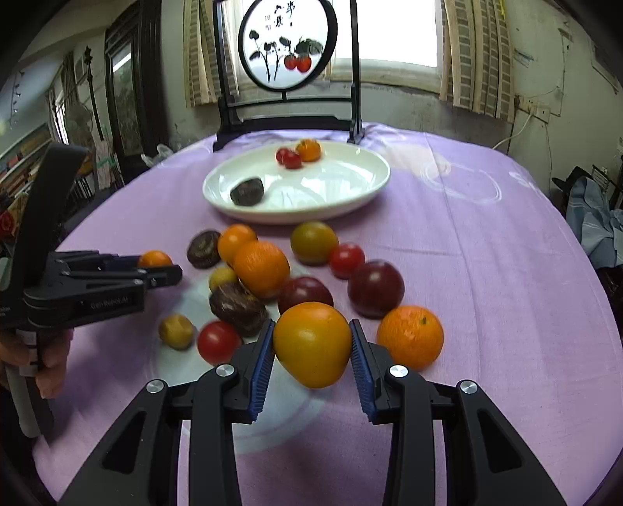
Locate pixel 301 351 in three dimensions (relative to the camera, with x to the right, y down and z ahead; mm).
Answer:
(-5, 37, 99)

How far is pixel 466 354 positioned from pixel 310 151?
36.0cm

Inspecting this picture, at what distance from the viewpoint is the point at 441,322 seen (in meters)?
0.16

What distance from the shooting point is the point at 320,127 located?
1.586 feet

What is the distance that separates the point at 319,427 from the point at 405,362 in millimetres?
63

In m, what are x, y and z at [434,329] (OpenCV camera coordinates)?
(0.073, 0.039, 0.127)

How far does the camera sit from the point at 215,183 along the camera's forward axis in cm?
31.3

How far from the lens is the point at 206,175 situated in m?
0.39

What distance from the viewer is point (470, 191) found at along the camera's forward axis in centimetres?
30.2

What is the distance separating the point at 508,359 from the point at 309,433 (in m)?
0.15

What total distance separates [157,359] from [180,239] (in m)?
0.15

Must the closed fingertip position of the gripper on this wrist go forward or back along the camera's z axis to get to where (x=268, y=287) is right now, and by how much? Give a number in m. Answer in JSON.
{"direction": "forward", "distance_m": 0.043}

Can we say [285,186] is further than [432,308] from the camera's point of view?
Yes

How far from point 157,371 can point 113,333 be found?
3.02 inches

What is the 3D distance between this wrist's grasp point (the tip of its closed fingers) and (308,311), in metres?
0.03

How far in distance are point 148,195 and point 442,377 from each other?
50.1 centimetres

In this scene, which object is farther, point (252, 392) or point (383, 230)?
point (383, 230)

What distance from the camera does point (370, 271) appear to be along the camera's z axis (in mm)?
158

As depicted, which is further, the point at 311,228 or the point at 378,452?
the point at 311,228

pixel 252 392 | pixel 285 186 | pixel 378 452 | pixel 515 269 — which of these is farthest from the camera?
pixel 285 186

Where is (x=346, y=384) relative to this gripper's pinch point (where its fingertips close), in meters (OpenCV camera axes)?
(0.020, 0.039, 0.008)

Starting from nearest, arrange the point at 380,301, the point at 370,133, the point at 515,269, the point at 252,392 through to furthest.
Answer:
the point at 252,392 < the point at 380,301 < the point at 515,269 < the point at 370,133

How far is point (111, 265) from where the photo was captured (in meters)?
0.16

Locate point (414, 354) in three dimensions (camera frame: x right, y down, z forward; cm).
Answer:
(5.8, 5.1, 12.1)

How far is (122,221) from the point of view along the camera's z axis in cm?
30.6

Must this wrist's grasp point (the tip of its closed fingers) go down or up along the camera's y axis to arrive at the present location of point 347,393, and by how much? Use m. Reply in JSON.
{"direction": "down", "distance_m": 0.043}

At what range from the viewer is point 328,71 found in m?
0.83
